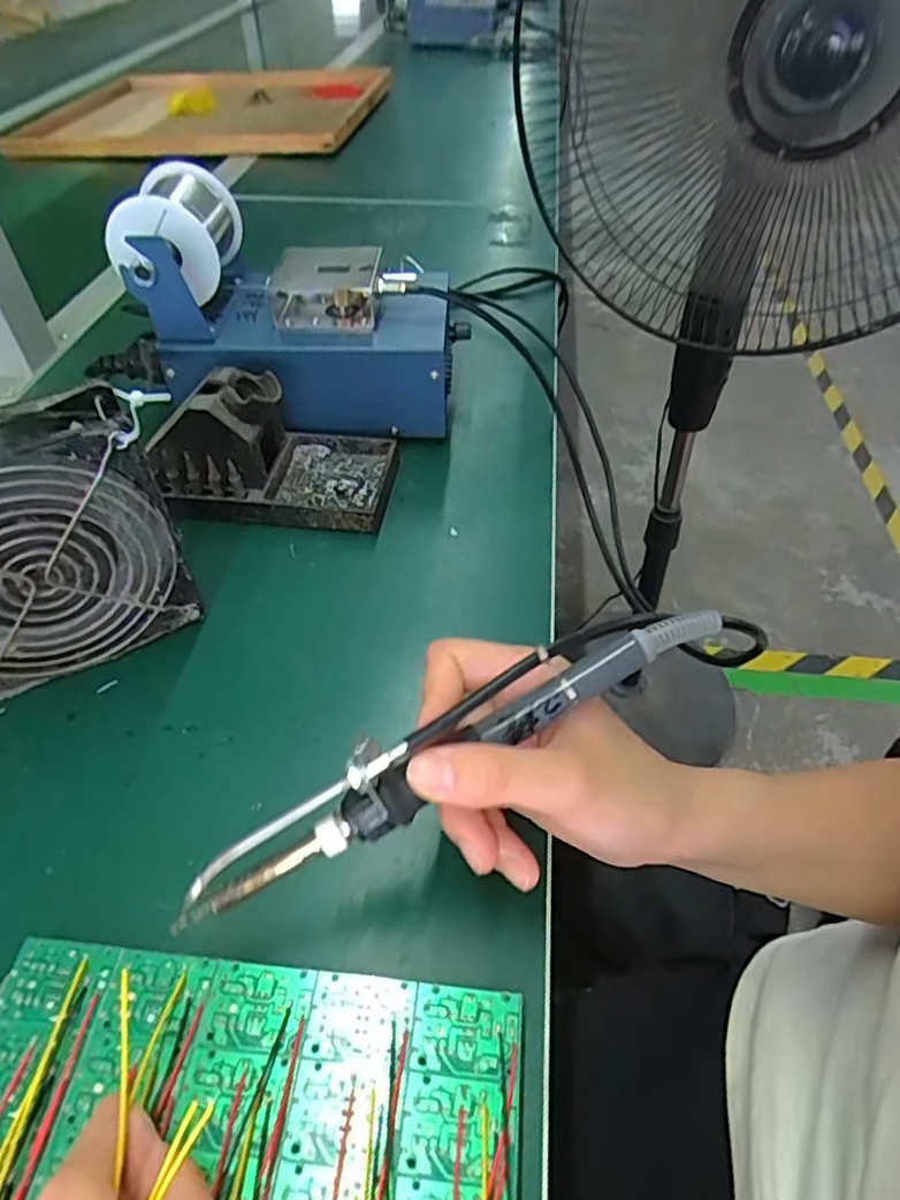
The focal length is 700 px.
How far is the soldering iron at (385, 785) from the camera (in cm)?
24.2
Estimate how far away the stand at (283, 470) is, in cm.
41.7
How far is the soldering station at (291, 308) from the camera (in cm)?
45.4
